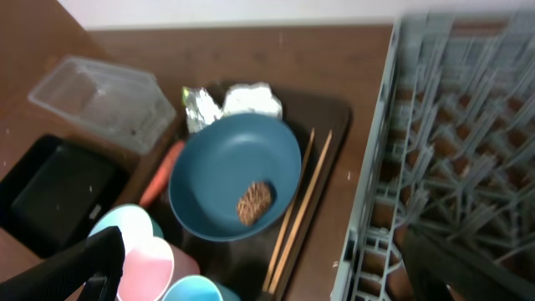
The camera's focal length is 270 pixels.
Q1. Starting from the middle of the photo, should the arm slide right or left to touch the carrot?
A1. Left

Q2. Cutting the print down the middle and keeping only the left piece, would you still have most of the carrot?
A2. Yes

